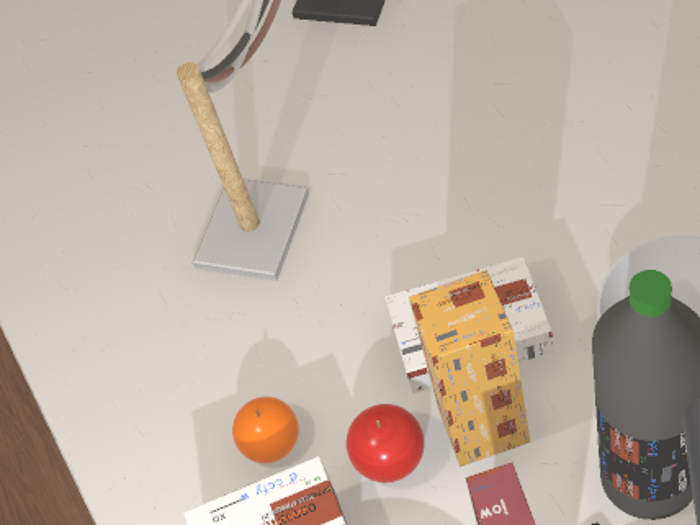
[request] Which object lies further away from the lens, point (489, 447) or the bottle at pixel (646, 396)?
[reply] point (489, 447)
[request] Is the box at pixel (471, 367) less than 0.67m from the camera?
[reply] no
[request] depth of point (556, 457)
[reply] 1.24m
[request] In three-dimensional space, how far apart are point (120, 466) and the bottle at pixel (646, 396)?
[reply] 0.55m
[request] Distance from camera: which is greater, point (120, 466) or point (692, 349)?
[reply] point (120, 466)
